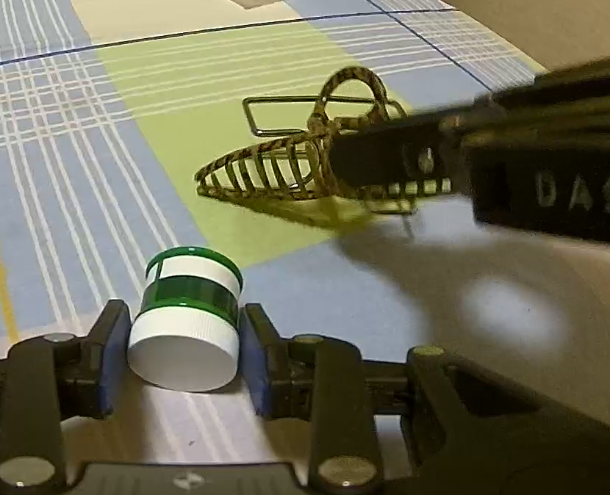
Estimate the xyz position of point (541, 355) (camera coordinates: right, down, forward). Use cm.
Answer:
(9.4, 4.4, 20.0)

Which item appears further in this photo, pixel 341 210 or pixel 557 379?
pixel 341 210

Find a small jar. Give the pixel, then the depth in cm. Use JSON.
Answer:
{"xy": [190, 325], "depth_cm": 13.6}

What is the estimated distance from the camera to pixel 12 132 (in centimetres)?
21.9

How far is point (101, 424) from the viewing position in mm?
146

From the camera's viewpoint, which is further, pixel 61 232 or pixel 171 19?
pixel 171 19

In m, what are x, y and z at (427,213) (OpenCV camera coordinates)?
(0.055, -0.014, 0.241)

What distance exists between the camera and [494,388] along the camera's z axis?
89mm

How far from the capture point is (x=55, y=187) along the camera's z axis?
0.204 m

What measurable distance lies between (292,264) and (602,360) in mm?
138

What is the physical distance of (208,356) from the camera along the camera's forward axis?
14.1 cm

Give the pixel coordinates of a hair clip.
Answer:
(275, 178)

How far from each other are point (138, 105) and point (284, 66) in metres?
0.094

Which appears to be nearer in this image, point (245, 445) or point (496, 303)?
point (245, 445)

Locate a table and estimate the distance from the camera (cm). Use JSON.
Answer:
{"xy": [54, 127], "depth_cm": 22.8}

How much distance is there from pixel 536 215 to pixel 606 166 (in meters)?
0.019

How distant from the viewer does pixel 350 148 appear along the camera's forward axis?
166 millimetres

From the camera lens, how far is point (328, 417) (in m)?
0.080

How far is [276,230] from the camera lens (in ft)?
0.702

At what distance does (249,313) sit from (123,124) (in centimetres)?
14.2
